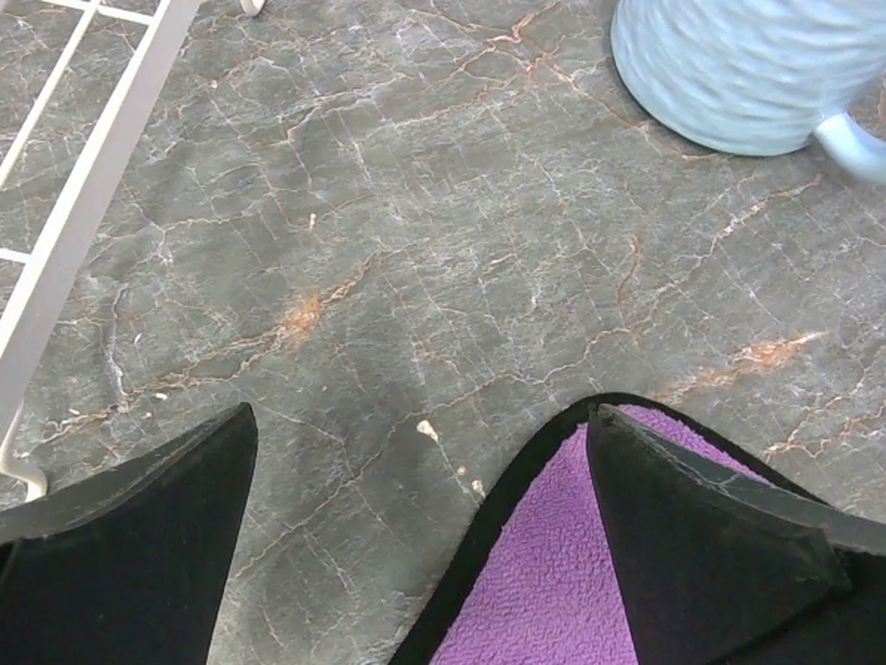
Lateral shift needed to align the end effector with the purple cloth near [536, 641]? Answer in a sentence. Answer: That's 3.3 centimetres right.
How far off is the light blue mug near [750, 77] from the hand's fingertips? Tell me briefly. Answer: Around 16.6 centimetres to the light blue mug near [750, 77].
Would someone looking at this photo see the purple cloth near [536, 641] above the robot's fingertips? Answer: No.
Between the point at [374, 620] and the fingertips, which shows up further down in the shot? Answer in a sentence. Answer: The point at [374, 620] is further down in the shot.
